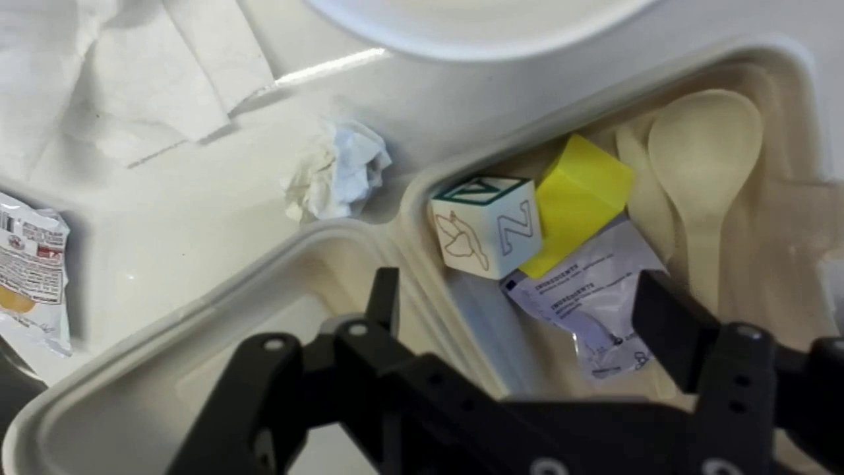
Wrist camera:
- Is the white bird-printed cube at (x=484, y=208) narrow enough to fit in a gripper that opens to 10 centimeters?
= Yes
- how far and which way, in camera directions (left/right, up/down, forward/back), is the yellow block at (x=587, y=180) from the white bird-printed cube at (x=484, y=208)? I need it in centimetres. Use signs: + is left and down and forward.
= -4.0, -1.1, +1.0
